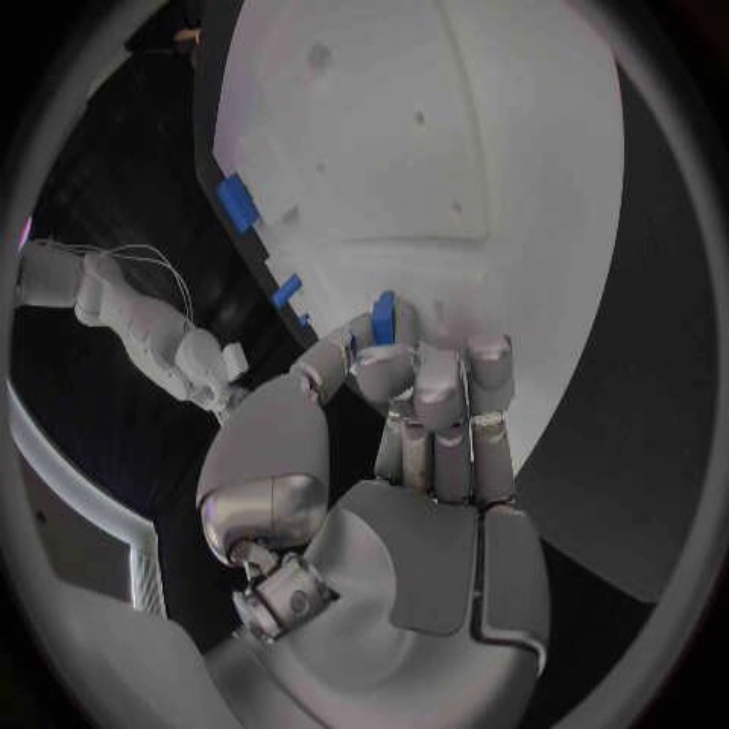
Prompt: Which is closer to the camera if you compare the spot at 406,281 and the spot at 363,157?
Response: The spot at 363,157

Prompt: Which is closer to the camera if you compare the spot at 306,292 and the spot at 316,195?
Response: The spot at 316,195

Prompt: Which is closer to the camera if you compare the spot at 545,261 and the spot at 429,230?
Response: The spot at 545,261

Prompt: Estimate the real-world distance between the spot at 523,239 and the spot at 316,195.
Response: Approximately 4.8 in

